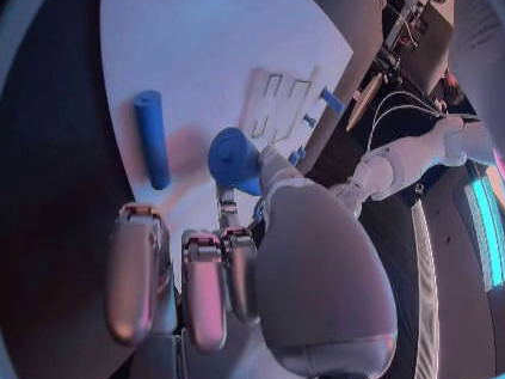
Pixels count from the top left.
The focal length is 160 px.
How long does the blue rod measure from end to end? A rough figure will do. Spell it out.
five centimetres
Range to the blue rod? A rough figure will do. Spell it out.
seven centimetres
